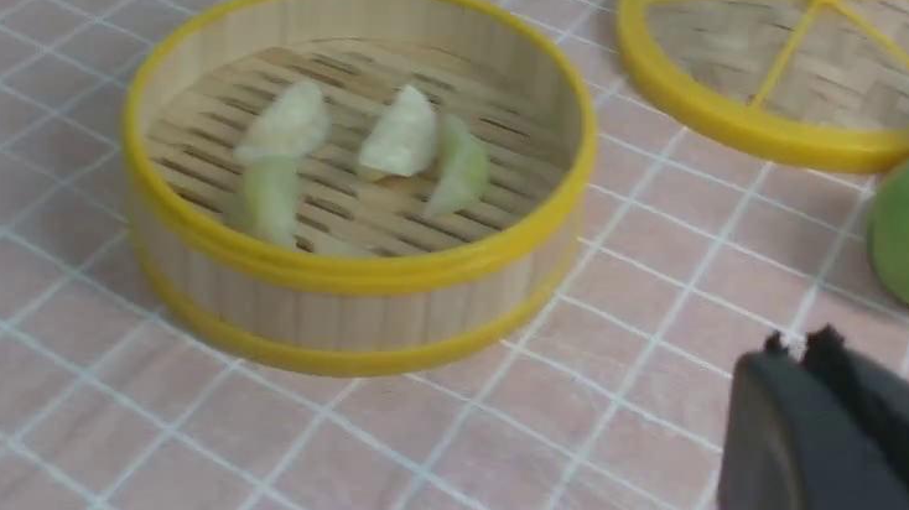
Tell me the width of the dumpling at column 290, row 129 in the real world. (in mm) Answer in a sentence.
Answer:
To grasp the dumpling at column 290, row 129, the gripper must open about 29 millimeters.
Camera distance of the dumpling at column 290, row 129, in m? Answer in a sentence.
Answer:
The range from the camera to the dumpling at column 290, row 129 is 0.524 meters.
